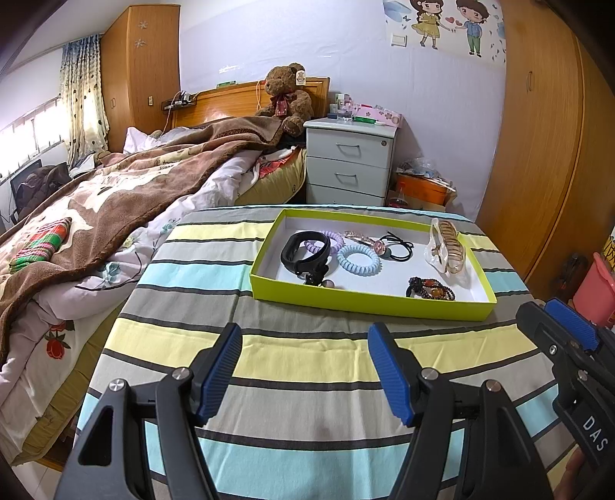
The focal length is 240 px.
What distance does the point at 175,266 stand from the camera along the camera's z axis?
0.29 m

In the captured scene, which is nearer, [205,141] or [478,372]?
[478,372]

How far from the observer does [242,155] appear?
2.651 ft

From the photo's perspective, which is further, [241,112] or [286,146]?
[241,112]

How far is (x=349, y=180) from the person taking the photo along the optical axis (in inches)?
39.86

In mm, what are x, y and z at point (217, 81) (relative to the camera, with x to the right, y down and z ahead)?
(-693, -1463, 1376)

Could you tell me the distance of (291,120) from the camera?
3.148 feet

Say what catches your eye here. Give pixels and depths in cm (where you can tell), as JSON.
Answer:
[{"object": "brown blanket", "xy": [115, 199], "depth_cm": 55.4}, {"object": "beaded bracelet", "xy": [431, 288]}, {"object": "striped tablecloth", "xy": [308, 385], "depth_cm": 17.8}, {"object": "black band", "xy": [304, 251]}, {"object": "purple coil tie", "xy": [334, 240]}, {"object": "lime-green tray", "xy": [369, 304], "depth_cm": 22.2}]

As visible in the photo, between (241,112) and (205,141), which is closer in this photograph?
(205,141)

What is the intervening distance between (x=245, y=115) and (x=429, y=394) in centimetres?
179.4

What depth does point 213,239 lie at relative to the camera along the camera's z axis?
336mm

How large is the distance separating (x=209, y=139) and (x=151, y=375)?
1.25m

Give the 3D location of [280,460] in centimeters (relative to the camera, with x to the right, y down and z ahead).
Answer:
(-1.7, 14.2, 12.7)

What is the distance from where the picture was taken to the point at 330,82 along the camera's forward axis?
1.12m

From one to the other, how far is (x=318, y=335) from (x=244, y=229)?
0.21 metres

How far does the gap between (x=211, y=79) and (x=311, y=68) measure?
2.942 ft

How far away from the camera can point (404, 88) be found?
979 mm

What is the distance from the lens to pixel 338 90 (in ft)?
3.73
